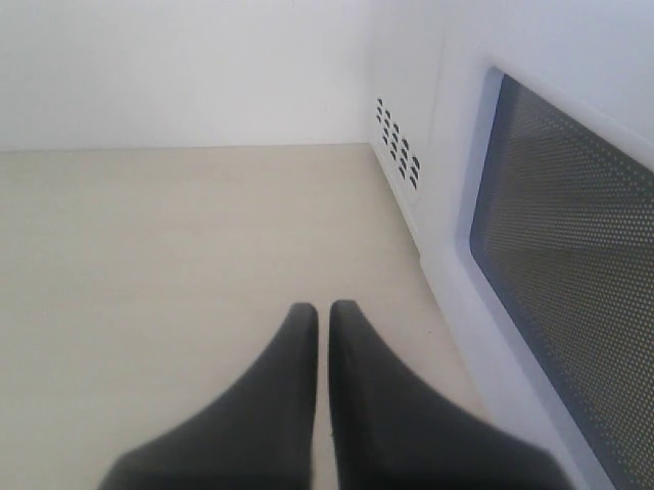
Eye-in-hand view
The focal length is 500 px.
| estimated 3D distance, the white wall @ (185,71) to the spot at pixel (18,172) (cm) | 21 |
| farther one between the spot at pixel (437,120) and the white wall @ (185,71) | white wall @ (185,71) |
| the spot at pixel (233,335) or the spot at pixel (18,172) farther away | spot at pixel (18,172) |
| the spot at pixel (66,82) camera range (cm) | 52 |
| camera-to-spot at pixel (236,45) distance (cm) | 51 |
